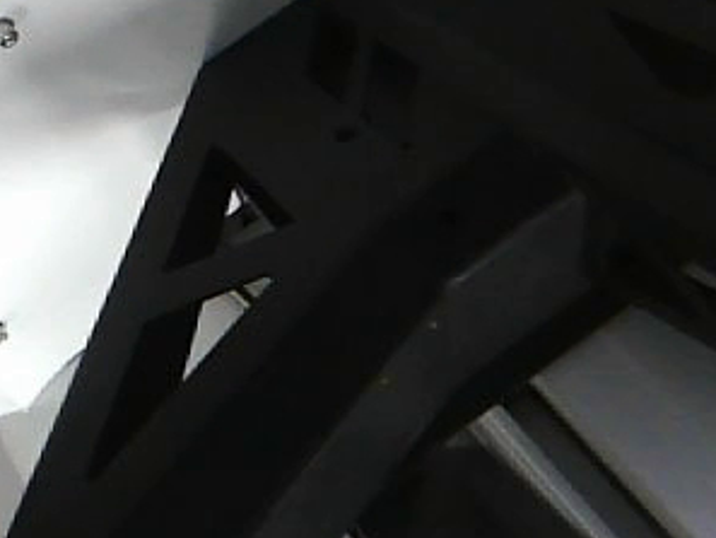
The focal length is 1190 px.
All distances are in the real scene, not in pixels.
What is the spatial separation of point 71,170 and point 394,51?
12.4cm

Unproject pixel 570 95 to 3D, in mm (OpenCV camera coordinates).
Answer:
(52, -44, 307)

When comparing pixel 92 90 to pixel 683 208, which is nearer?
pixel 683 208

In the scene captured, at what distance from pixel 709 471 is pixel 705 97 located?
12.4 centimetres

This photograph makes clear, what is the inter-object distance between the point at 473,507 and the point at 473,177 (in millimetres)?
221

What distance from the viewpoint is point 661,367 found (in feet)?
1.254

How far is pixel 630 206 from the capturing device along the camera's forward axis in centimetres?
29.4

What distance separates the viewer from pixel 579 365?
0.382m

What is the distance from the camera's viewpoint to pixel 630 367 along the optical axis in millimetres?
382

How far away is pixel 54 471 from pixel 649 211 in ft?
0.510

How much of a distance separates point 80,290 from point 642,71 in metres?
0.248

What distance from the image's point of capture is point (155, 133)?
42.3 cm

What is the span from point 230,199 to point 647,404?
0.141 meters

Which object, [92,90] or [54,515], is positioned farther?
[92,90]

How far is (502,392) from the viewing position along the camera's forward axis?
36.6 centimetres

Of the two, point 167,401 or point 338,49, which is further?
point 338,49

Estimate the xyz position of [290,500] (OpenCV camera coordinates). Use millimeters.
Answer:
(-16, 55, 284)

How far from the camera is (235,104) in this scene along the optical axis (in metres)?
0.381

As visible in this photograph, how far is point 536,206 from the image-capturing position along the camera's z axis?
1.019 feet

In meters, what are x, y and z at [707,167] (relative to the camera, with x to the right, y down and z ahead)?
(0.077, -0.023, 0.279)

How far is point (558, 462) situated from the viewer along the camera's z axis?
1.265ft
